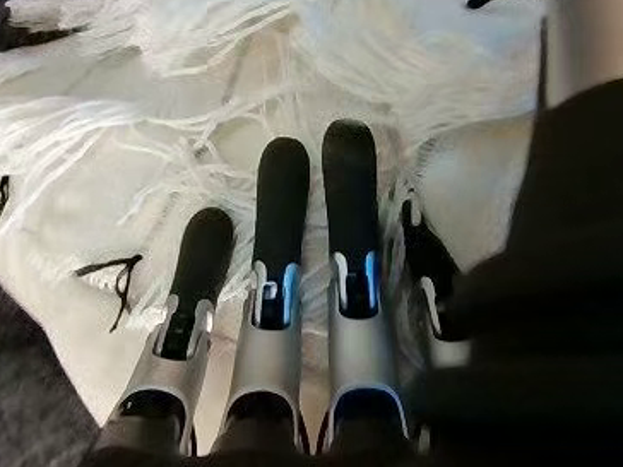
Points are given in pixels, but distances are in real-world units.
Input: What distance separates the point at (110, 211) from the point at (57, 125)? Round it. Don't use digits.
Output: three centimetres
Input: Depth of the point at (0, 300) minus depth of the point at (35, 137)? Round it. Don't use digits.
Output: eight centimetres
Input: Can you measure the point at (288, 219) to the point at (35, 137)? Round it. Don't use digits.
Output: ten centimetres
